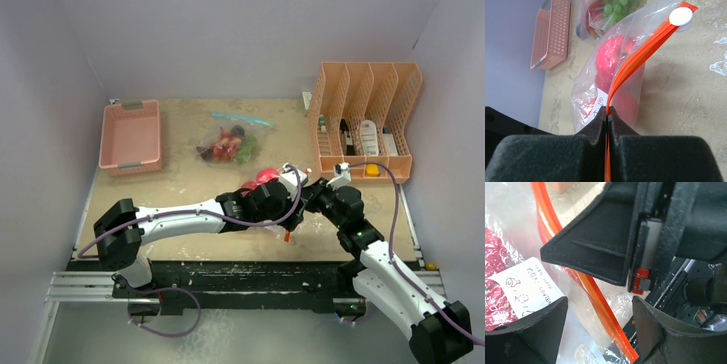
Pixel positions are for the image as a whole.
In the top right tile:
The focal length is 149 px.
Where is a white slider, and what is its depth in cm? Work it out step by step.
Location: (681, 16)
Opposite edges: (676, 8), (686, 29)
Apparent span = √((686 − 676)² + (29 − 8)²) = 23 px
Physical span ≈ 1.7 cm
Depth = focal length × physical span ÷ apparent span = 149 × 1.7 ÷ 23 = 11.0 cm
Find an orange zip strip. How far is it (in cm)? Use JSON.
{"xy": [647, 45], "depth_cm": 11.7}
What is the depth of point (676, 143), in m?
0.033
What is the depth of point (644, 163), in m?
0.031
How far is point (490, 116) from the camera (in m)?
0.131
